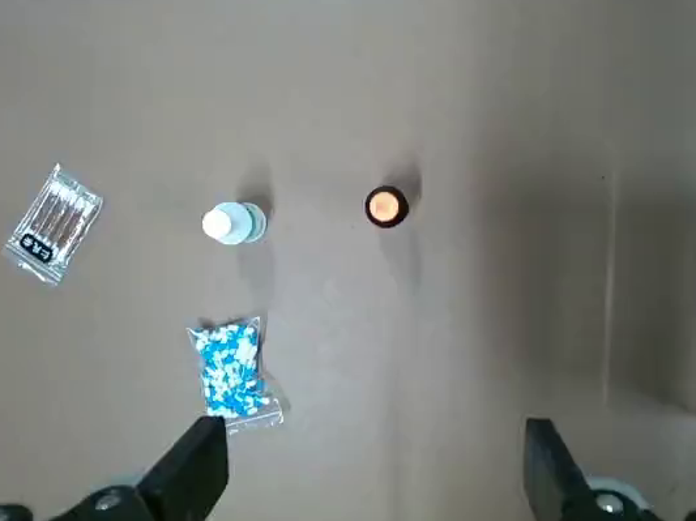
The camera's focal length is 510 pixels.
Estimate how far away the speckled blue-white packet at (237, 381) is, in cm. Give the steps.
Physical span ≈ 13.3 cm
Edges: (225, 325), (248, 427)
Span in the image = sqrt((248 - 225)^2 + (427 - 325)^2) = 105 px
Depth = focal length * physical span / span in the image = 510 * 13.3 / 105 = 64.6 cm
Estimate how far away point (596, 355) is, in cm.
61.4
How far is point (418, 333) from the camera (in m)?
0.617
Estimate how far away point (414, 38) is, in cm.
58.6
